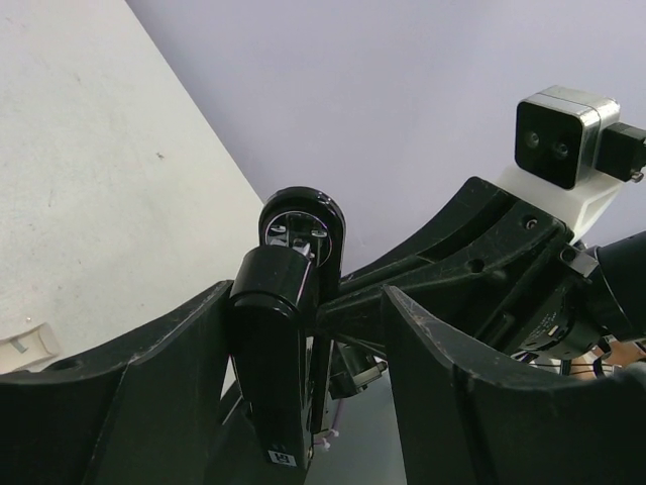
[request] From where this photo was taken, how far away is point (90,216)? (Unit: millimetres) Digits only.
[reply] 450
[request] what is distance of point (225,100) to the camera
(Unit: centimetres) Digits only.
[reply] 77.3
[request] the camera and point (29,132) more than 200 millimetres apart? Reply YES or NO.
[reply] YES
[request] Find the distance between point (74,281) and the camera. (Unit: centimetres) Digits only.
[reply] 40.0
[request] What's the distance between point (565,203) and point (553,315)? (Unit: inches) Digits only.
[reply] 2.5
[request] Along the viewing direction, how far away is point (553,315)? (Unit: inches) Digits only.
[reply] 8.7
